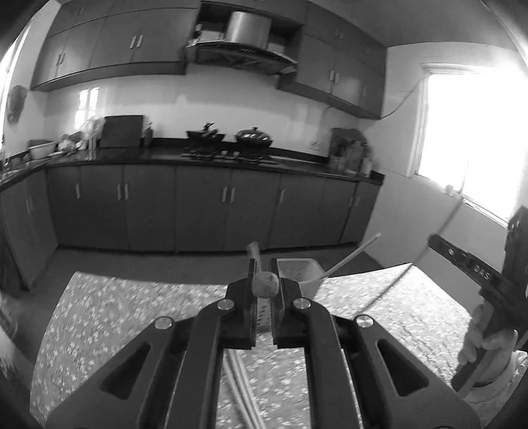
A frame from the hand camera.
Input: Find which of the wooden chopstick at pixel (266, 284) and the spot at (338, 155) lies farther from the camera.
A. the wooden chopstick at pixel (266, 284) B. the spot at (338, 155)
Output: B
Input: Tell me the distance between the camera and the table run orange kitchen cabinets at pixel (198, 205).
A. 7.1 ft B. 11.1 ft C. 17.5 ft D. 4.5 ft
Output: D
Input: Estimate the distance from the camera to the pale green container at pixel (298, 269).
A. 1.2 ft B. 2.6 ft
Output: A
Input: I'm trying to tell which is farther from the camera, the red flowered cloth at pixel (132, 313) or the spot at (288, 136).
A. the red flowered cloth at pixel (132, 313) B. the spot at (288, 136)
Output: B
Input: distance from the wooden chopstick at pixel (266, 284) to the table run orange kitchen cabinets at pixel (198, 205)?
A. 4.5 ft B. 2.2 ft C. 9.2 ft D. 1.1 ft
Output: A
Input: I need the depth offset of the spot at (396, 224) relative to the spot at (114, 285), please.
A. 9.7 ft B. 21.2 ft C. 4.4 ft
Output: C
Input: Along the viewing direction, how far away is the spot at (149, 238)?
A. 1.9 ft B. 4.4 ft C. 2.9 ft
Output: B
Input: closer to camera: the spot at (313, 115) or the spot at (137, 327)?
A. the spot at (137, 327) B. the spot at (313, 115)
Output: A
